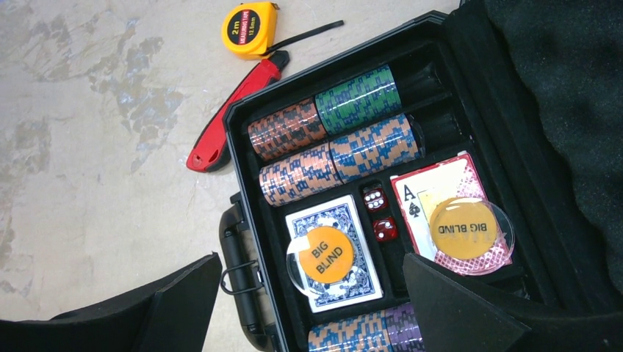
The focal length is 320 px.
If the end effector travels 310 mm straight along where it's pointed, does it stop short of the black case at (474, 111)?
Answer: No
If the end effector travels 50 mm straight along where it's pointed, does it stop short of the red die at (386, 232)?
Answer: Yes
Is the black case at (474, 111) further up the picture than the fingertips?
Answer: Yes
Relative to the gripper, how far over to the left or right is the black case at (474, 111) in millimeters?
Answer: Right 125 mm
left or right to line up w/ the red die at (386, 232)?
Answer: Right
